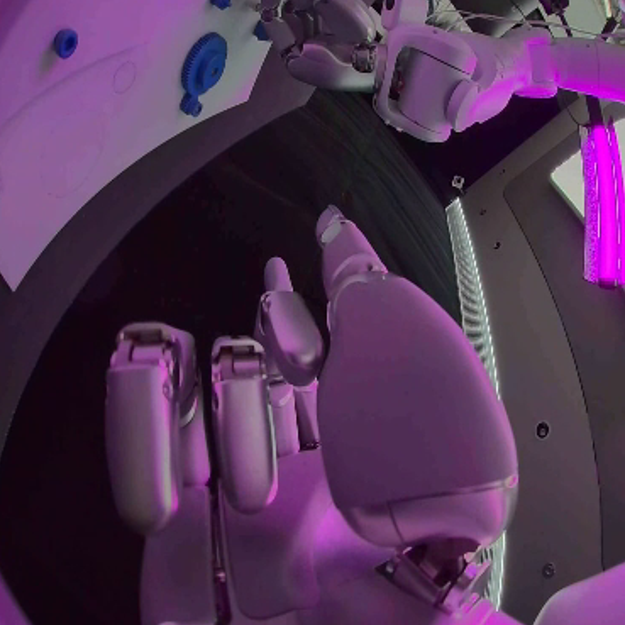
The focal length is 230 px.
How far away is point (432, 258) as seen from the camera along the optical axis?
1.552m

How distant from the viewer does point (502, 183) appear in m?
1.762

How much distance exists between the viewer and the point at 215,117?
0.980ft

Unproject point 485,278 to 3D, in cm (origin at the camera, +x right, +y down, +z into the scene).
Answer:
(146.3, -23.7, 159.0)

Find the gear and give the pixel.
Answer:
[204,68]

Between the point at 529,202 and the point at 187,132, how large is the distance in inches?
97.13

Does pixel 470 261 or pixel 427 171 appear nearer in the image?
pixel 470 261

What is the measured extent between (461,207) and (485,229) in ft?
1.892

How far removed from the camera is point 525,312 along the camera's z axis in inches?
45.46

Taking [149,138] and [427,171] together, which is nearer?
[149,138]

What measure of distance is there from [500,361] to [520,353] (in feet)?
0.499

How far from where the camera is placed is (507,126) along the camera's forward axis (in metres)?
1.644

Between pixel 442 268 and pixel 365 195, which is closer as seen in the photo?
pixel 365 195

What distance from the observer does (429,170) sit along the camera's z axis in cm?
235.7

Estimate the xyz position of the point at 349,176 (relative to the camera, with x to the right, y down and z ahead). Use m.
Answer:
(0.191, -0.580, 1.128)

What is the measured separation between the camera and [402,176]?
1758mm

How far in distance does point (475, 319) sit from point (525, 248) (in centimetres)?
66.9

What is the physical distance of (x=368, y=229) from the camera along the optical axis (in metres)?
1.066
